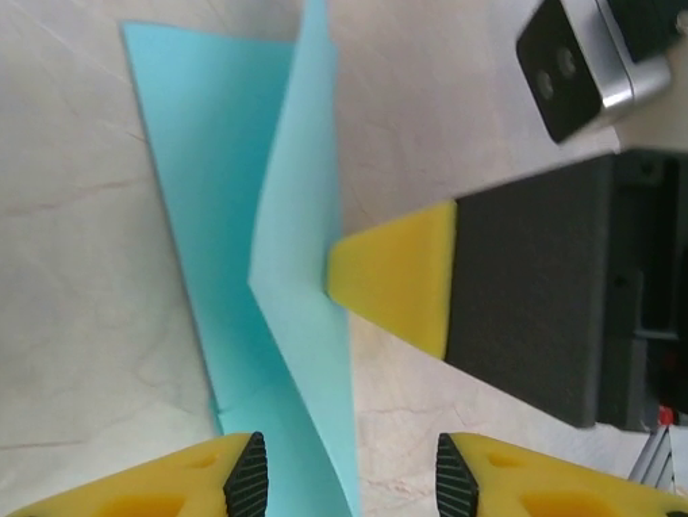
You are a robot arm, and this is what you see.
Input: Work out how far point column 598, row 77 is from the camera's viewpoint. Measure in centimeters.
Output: 15.1 centimeters
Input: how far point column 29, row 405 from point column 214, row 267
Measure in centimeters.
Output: 5.4 centimeters
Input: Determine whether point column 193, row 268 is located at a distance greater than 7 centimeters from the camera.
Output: Yes
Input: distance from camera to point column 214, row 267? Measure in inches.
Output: 5.6 inches
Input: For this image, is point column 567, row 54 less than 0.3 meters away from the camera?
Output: Yes
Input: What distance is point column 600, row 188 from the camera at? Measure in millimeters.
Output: 111 millimeters
